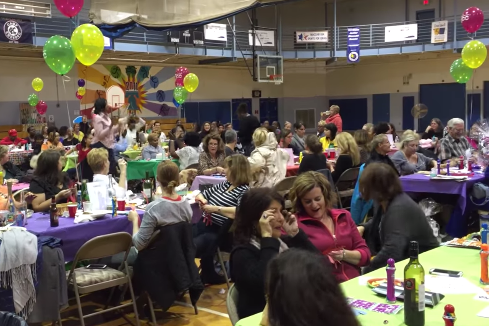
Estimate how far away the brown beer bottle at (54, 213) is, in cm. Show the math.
Edge pixels: (53, 195), (54, 226)
Real size parallel to the image plane ≈ 24.3 cm
Apparent size = √((54 − 53)² + (226 − 195)²) = 31 px
Focal length ≈ 530 px
Depth = focal length × real size ÷ apparent size = 530 × 24.3 ÷ 31 = 415.5 cm
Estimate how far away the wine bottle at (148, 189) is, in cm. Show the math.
Edge pixels: (147, 170), (148, 203)
Real size parallel to the image plane ≈ 31.3 cm
Apparent size = √((148 − 147)² + (203 − 170)²) = 33 px
Depth = focal length × real size ÷ apparent size = 530 × 31.3 ÷ 33 = 502.7 cm
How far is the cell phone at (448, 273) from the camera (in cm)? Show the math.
Edge pixels: (429, 270), (462, 274)
Real size parallel to the image plane ≈ 16.7 cm
Apparent size = √((462 − 429)² + (274 − 270)²) = 33 px
Depth = focal length × real size ÷ apparent size = 530 × 16.7 ÷ 33 = 268.2 cm
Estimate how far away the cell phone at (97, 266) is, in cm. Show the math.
Edge pixels: (85, 266), (107, 266)
Real size parallel to the image plane ≈ 17.5 cm
Apparent size = 107 − 85 = 22 px
Depth = focal length × real size ÷ apparent size = 530 × 17.5 ÷ 22 = 421.6 cm
